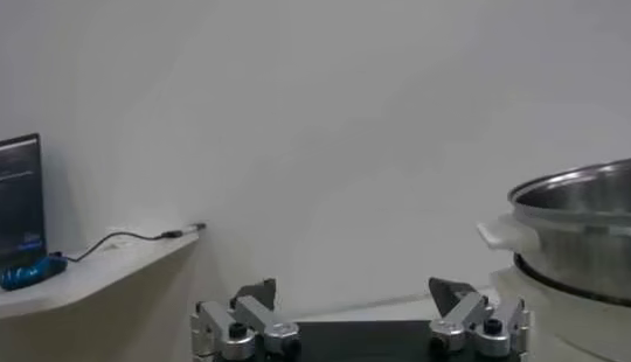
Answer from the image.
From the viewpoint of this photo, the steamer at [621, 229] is 0.264 meters away.
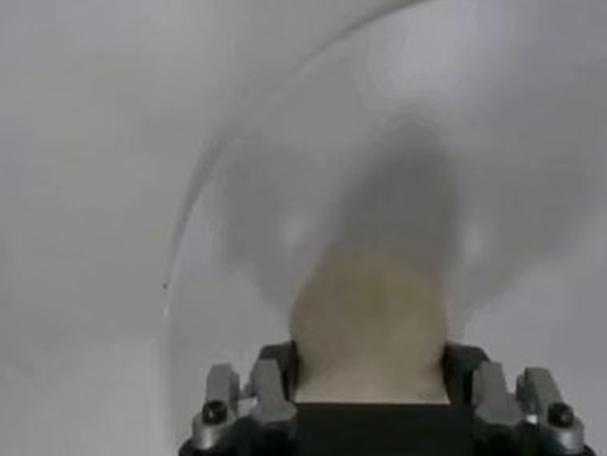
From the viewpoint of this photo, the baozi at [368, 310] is 0.227 meters away.
